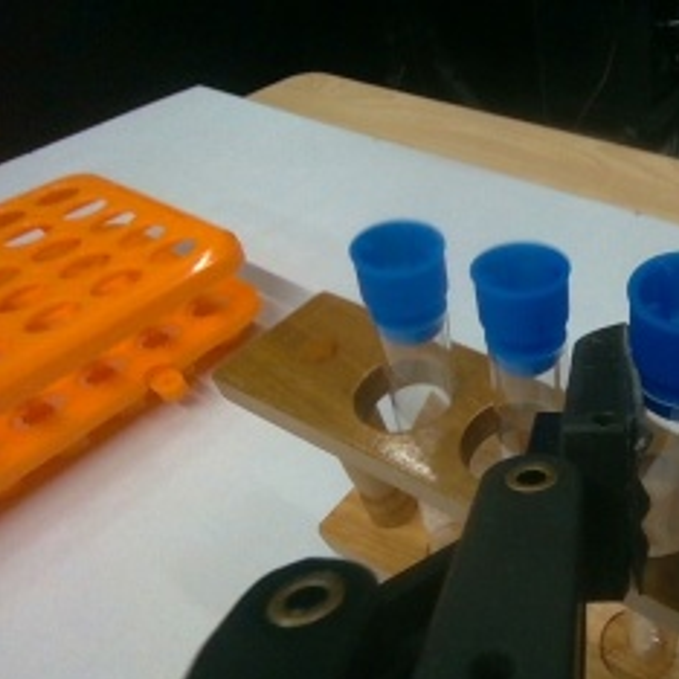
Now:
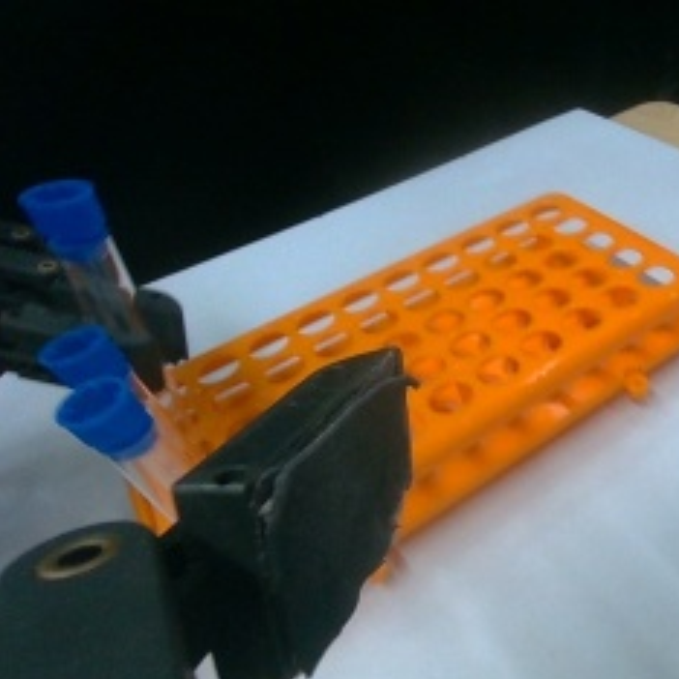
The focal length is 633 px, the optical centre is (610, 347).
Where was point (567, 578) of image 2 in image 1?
[31, 646]
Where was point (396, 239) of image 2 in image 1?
out of view
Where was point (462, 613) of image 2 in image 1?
out of view
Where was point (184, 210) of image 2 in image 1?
out of view
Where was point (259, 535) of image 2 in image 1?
on the gripper
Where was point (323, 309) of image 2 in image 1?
out of view
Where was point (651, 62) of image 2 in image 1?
[374, 46]
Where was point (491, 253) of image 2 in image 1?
out of view
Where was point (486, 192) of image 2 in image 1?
hidden
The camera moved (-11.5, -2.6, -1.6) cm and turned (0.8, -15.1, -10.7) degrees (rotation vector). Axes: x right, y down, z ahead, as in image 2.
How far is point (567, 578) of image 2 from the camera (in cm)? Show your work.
In image 1: (31, 646)
Lens distortion: small
With the camera's turn undone = (31, 646) rotated by (-0.8, 15.1, 10.7) degrees = (245, 523)
Shift in x = 245 − 567 = -322 px
Pixels from centre = 245 − 610 = -365 px
Depth = (focal length × move right − pixels from centre × move ahead) / shift = (633 × (-11.5) − (-365) × (-1.6)) / (-322) = (-7279.5 − 584) / (-322) = -7863.5 / (-322) = 24.4 cm
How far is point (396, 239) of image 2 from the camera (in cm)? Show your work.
In image 1: out of view, so can't triangulate
Depth by eye ≈ 43.7 cm
